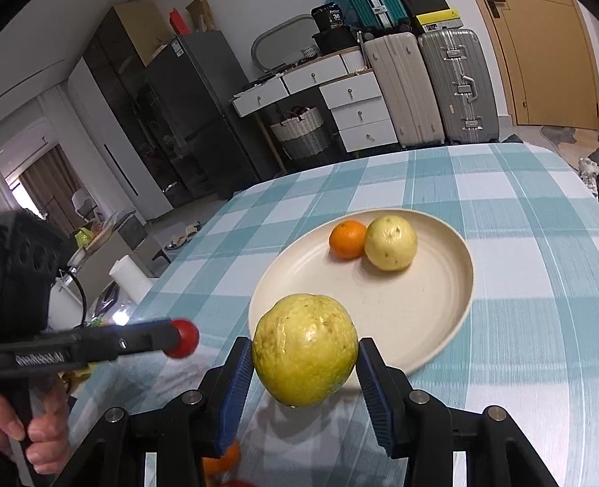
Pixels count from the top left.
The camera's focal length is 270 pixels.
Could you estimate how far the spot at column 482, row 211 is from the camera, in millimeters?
253
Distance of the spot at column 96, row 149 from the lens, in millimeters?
2567
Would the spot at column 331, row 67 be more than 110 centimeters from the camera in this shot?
yes
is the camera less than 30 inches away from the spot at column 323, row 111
no
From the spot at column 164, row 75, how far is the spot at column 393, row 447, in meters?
2.409
